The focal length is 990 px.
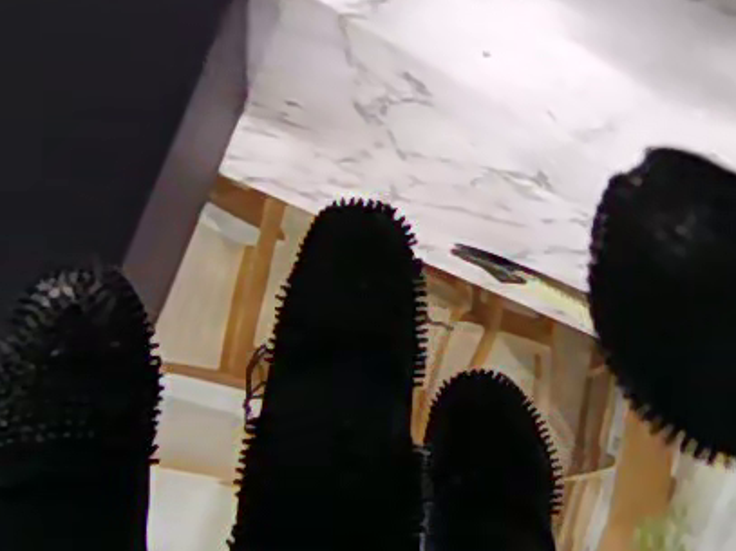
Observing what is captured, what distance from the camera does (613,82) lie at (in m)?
0.196

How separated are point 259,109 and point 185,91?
0.147 metres

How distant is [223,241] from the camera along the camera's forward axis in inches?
28.06

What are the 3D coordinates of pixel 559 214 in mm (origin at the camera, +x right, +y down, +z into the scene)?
(68, -22, 343)

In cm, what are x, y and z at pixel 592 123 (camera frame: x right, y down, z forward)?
(5.4, -3.6, 22.9)

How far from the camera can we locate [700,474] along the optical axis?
4.190 ft

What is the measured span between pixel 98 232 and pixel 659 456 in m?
1.106

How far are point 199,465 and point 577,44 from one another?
0.578m

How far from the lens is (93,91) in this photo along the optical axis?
0.198m

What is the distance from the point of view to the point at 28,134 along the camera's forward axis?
19.6cm

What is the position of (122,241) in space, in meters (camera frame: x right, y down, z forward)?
(-0.047, -0.007, 0.198)

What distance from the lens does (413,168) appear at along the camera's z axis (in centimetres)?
35.4

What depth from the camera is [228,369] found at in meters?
0.725

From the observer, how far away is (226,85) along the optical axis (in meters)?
0.252

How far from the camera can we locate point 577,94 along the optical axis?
8.35 inches

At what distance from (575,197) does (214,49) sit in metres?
0.143
